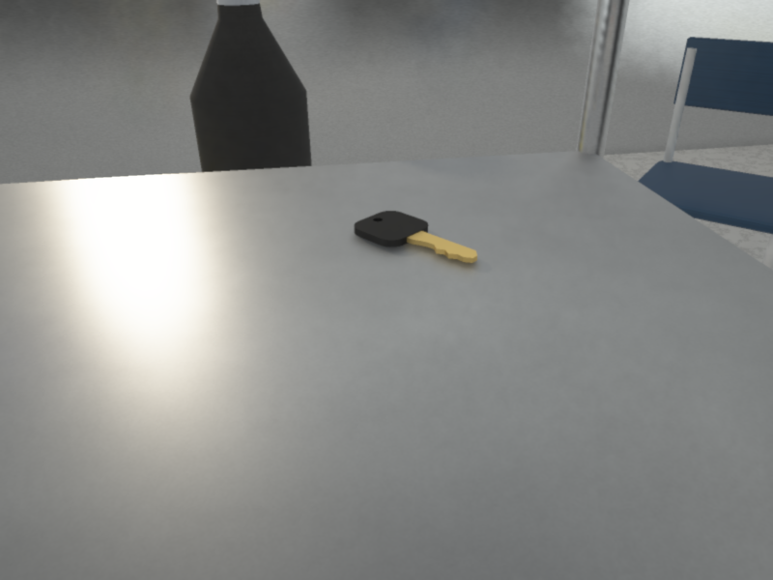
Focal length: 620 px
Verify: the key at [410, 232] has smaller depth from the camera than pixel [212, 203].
Yes

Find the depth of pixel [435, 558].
Approx. 118 millimetres

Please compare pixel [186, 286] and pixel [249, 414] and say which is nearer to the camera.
Pixel [249, 414]

